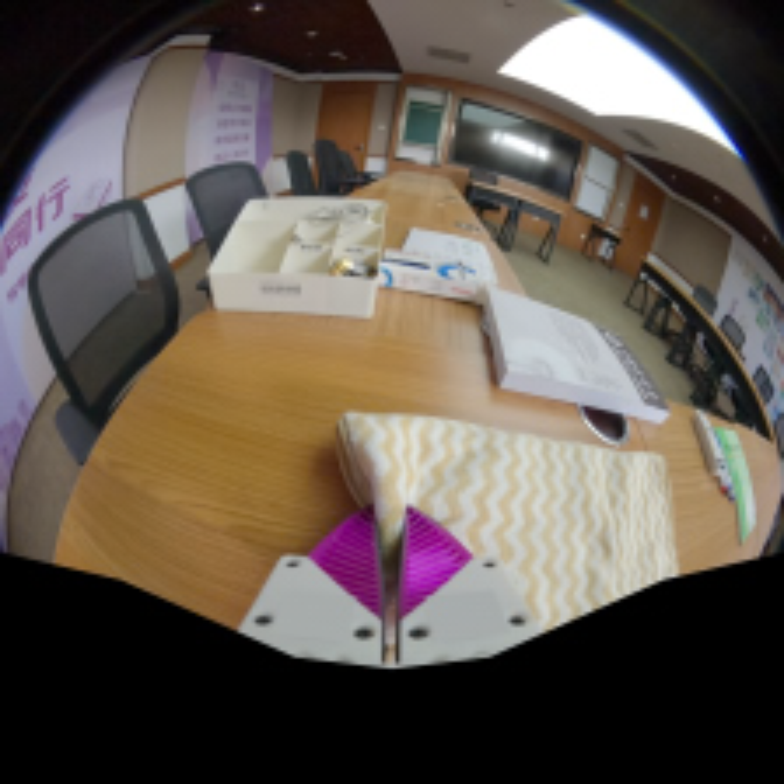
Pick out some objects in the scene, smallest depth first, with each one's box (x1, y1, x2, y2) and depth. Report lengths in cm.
1. dark round cup: [578, 406, 630, 444]; 28.9 cm
2. thick white book: [486, 287, 668, 424]; 33.1 cm
3. white storage box: [206, 196, 385, 318]; 38.9 cm
4. white storage box: [382, 248, 483, 301]; 41.9 cm
5. black mesh chair: [186, 161, 266, 294]; 81.4 cm
6. black mesh chair: [287, 150, 318, 196]; 134.6 cm
7. black mesh chair: [315, 140, 350, 196]; 178.4 cm
8. black mesh chair: [340, 150, 378, 186]; 237.2 cm

